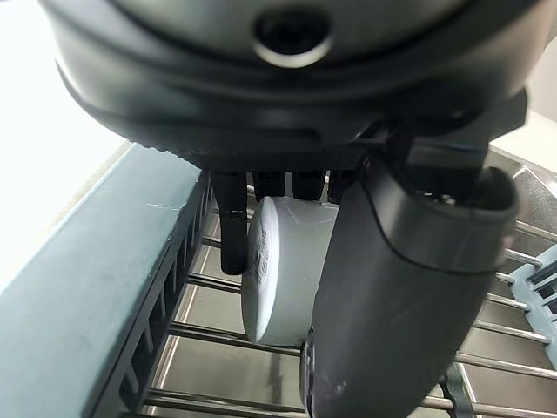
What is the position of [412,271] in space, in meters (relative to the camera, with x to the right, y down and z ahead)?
(0.027, 0.011, 0.058)

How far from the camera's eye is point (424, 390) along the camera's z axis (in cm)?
7.1

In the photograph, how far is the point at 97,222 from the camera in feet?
0.22

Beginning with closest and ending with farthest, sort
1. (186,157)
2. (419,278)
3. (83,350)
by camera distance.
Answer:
(83,350)
(419,278)
(186,157)

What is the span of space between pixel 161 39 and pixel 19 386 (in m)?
0.06

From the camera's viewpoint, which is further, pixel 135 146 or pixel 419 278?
pixel 135 146

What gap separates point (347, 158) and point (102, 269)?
62mm

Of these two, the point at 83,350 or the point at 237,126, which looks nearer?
the point at 83,350

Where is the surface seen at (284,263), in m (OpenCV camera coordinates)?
(-0.002, 0.016, 0.094)

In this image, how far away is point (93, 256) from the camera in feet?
0.14

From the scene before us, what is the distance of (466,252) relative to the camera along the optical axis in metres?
0.06

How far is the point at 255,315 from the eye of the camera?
0.10 m

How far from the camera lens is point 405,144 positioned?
0.184 feet

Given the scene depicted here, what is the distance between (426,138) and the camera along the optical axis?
0.178ft

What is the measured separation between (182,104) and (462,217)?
0.203ft

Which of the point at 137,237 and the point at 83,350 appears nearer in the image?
the point at 83,350

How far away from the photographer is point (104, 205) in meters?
0.07

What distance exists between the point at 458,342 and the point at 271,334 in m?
0.06

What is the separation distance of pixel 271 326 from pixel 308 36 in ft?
0.29

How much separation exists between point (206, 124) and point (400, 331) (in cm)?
6.7

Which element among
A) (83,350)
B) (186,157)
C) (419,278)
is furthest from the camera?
(186,157)

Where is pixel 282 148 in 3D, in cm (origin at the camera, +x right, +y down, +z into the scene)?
(-0.2, -1.7, 6.5)

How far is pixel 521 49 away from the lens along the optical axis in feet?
0.16
